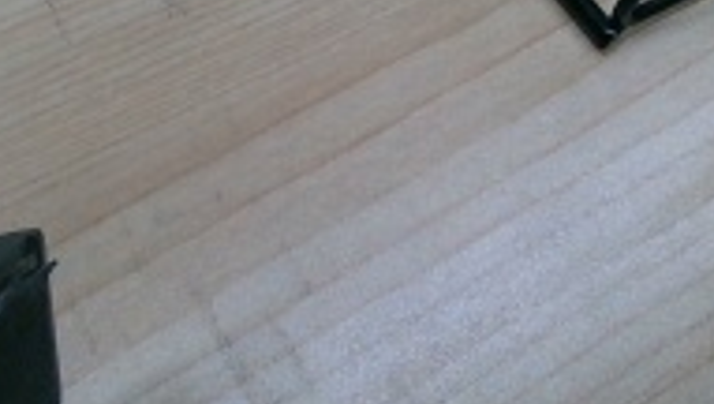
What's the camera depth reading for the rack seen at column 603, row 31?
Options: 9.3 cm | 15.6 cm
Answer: 15.6 cm
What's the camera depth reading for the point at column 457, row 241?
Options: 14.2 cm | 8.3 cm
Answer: 14.2 cm
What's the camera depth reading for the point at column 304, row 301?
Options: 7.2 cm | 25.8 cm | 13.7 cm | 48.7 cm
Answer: 13.7 cm
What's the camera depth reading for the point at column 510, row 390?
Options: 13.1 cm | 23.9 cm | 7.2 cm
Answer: 13.1 cm
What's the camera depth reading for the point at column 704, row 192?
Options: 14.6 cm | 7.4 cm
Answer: 14.6 cm
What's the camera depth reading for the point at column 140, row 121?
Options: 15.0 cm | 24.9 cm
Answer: 15.0 cm
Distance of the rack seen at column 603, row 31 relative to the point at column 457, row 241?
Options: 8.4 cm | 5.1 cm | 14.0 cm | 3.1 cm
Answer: 5.1 cm
